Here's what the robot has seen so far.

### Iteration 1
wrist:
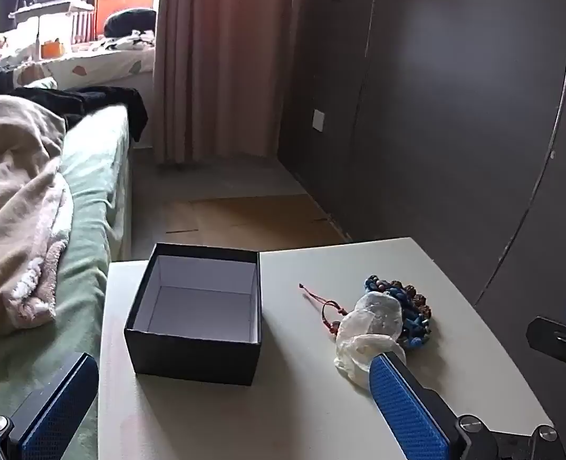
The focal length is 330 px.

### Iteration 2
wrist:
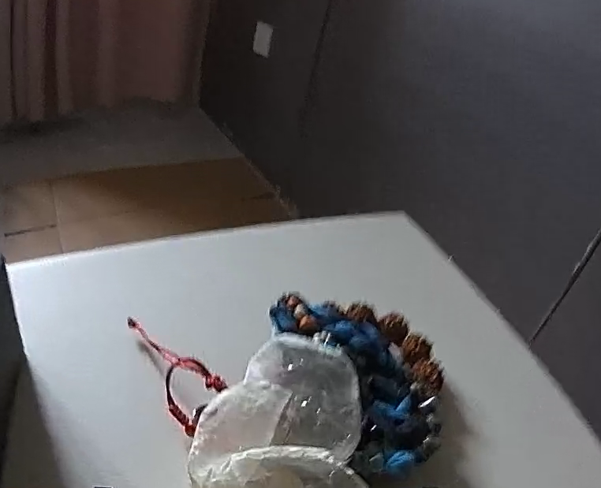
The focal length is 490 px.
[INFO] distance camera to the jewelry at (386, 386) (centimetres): 19.5
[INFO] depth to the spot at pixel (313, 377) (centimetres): 17.7
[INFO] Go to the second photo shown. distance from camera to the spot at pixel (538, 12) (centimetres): 58.9
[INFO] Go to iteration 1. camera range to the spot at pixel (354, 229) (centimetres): 124.7
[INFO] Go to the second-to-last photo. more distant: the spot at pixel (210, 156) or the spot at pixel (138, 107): spot at pixel (210, 156)
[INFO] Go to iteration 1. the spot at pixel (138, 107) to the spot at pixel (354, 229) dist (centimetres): 99.3
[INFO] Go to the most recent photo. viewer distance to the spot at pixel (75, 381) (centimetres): 19.9
